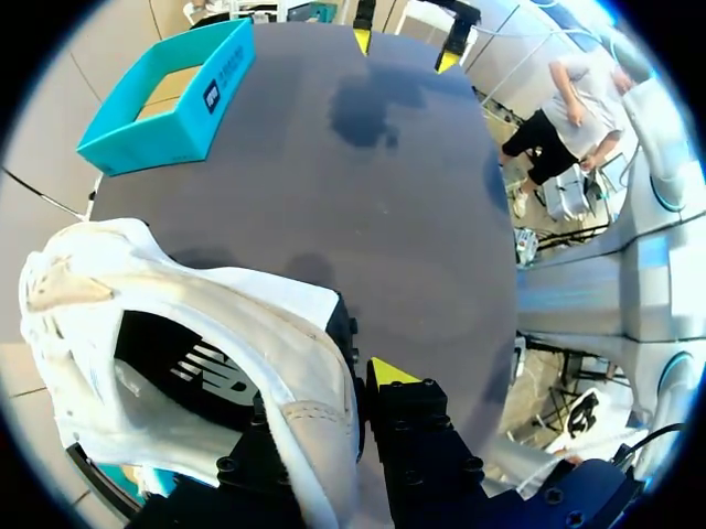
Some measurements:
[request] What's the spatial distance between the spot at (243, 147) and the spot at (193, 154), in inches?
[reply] Roughly 3.7 inches.
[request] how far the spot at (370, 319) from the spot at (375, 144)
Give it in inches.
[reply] Roughly 12.4 inches.
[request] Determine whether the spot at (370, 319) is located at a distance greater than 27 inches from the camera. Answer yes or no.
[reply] No.
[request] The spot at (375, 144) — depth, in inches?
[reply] Roughly 15.5 inches.
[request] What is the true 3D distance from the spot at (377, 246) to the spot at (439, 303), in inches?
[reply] Roughly 5.7 inches.
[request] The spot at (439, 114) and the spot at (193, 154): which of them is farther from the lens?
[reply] The spot at (439, 114).
